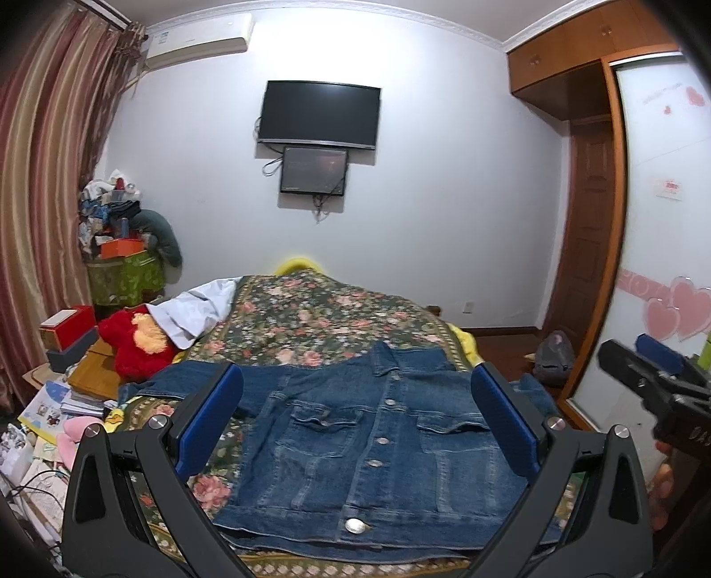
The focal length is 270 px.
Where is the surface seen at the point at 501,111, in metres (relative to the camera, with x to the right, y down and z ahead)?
(1.121, -1.349, 1.574)

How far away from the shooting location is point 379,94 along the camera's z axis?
141.7 cm

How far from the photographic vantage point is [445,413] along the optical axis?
447mm

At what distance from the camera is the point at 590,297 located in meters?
1.517

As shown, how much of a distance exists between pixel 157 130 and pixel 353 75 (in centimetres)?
141.9

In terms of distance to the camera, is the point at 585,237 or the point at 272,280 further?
the point at 585,237

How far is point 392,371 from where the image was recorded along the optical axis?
0.585 m

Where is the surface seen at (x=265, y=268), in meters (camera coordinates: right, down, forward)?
(-0.601, -0.118, 1.744)

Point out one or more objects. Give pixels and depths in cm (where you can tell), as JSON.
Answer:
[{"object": "blue denim jacket", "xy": [369, 449], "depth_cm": 34.2}, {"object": "wardrobe", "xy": [658, 222]}, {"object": "floral bedspread", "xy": [320, 311], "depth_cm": 93.3}, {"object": "red plush toy", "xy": [138, 343], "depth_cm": 53.3}, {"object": "white garment", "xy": [196, 311], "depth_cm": 76.7}, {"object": "bag", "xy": [553, 356], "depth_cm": 142.0}]

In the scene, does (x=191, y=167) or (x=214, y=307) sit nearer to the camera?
(x=214, y=307)

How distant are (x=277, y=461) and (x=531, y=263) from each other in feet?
7.790

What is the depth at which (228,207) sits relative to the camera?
158.0cm

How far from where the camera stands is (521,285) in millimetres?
2050

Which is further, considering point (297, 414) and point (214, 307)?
point (214, 307)

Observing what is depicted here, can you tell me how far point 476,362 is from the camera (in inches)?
28.97

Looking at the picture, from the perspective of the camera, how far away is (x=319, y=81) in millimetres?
1351

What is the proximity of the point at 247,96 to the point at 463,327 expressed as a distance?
2.340 meters

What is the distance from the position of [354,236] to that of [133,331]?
4.650 ft
